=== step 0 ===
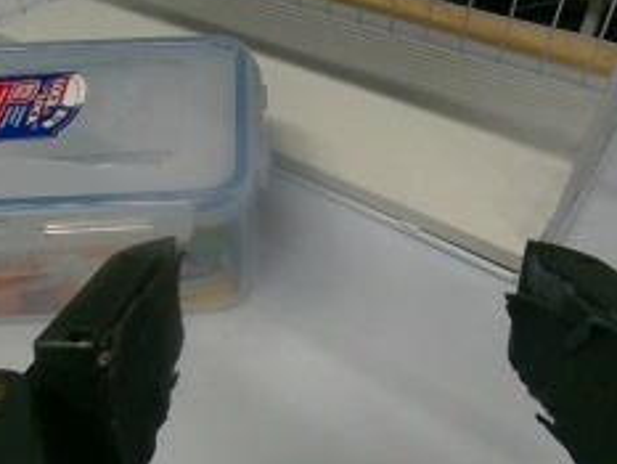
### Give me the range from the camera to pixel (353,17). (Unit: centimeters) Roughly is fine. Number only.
42

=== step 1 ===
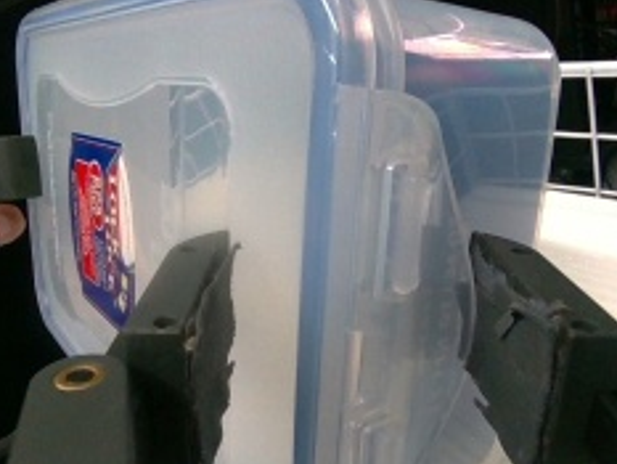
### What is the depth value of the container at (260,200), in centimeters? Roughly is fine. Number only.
10

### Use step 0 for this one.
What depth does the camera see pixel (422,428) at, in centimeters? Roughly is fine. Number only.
21

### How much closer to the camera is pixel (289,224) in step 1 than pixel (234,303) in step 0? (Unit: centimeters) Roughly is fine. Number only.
15

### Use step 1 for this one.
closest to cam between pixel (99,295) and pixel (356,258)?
pixel (356,258)

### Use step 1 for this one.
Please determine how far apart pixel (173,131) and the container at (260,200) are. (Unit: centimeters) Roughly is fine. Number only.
5

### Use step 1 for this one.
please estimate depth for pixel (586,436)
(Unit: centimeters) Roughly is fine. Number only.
7

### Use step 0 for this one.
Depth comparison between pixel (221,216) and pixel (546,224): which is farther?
pixel (546,224)

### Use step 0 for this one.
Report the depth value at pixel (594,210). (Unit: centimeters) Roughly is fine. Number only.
30

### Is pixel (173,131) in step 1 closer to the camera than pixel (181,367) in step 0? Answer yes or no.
yes

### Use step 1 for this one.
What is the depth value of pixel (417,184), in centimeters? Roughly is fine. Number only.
9

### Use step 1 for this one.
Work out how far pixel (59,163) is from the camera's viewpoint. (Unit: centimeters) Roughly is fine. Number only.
22

